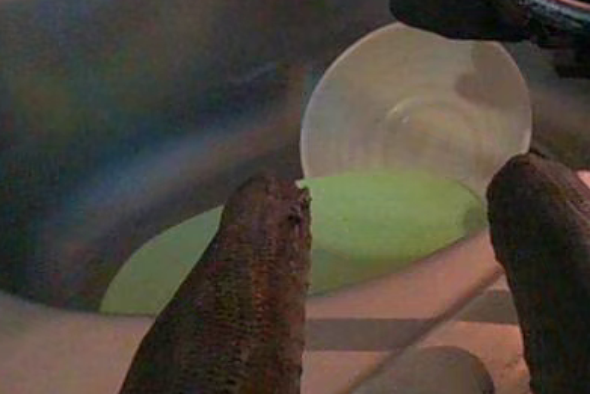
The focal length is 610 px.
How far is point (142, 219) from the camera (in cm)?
42.5
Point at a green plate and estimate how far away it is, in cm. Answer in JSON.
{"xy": [381, 221], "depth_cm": 38.9}
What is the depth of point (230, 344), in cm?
6.4
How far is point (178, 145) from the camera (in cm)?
46.8
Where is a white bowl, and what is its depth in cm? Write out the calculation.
Position in the image: (411, 98)
Opposite edges: (311, 95), (530, 119)
Size in pixels = sqrt((530 - 311)^2 + (119 - 95)^2) = 220 px
True size ≈ 15.5 cm
Depth = focal length * true size / size in pixels = 610 * 15.5 / 220 = 43.0 cm
